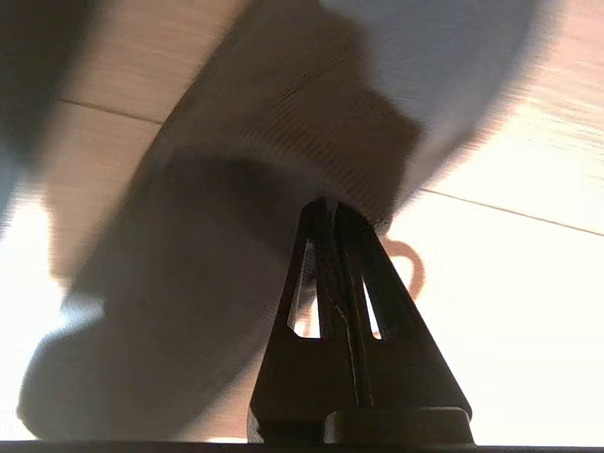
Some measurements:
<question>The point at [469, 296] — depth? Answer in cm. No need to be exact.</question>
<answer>21</answer>
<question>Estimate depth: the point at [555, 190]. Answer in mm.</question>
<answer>205</answer>
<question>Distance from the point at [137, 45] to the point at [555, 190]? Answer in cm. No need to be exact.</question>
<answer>20</answer>
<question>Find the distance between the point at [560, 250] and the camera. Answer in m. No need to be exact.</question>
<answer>0.22</answer>
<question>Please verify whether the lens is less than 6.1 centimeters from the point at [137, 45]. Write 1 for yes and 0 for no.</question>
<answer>0</answer>
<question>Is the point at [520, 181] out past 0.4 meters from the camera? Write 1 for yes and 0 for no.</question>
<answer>0</answer>
